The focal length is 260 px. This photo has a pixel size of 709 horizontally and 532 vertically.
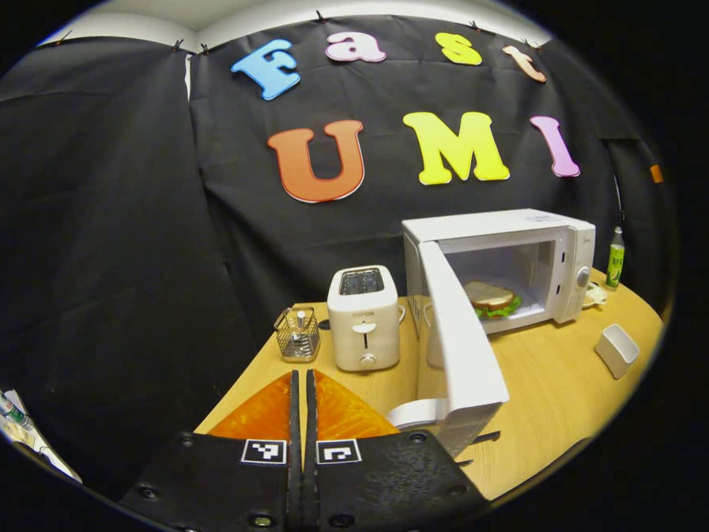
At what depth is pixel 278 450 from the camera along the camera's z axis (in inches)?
2.31

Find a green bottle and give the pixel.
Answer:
(616, 258)

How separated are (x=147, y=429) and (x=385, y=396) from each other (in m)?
0.716

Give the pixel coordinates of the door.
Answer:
(465,355)

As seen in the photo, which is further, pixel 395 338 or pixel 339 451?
pixel 395 338

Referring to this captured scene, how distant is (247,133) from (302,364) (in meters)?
0.788

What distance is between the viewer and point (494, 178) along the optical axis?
0.733 meters

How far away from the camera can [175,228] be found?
56.9cm

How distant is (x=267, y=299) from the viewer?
31.72 inches

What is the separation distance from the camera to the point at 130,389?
395mm

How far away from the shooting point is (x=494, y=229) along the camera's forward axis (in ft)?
1.308

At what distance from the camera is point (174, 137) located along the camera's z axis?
531 mm

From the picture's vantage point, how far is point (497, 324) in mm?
441

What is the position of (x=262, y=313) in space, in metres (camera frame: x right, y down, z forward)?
(-0.314, 0.190, 0.819)

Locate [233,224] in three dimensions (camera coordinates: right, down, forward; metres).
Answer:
(-0.385, -0.153, 0.734)

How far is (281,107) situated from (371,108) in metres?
0.298

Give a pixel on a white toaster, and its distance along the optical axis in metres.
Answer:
(363, 330), 0.379 metres

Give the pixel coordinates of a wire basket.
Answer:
[296, 333]

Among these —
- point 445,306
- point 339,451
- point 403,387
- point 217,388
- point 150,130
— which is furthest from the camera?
point 217,388

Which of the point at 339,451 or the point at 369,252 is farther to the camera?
the point at 369,252

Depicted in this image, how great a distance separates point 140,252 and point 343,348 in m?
0.570
